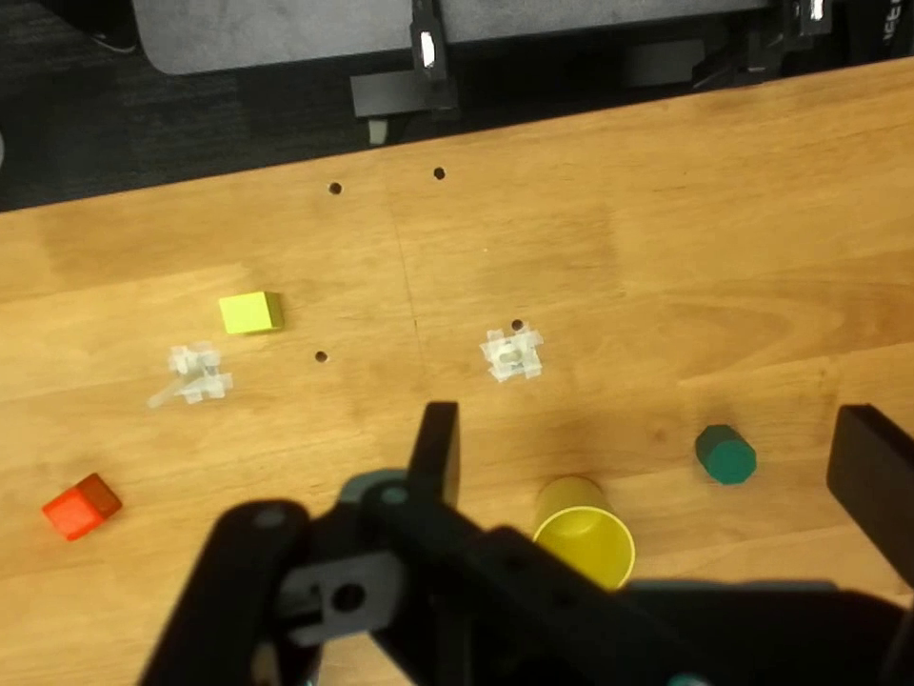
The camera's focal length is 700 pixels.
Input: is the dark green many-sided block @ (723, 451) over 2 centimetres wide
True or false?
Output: True.
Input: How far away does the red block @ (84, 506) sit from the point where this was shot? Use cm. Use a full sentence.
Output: The red block @ (84, 506) sits 55.2 centimetres from the camera.
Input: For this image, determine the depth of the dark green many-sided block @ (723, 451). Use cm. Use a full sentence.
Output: The camera sees the dark green many-sided block @ (723, 451) at a depth of 54.5 centimetres.
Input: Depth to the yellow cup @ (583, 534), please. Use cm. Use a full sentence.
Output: In camera coordinates, the yellow cup @ (583, 534) has a depth of 59.4 centimetres.
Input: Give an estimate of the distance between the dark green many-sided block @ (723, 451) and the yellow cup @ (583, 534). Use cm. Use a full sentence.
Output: The segment joining the dark green many-sided block @ (723, 451) and the yellow cup @ (583, 534) has a length of 13.9 centimetres.
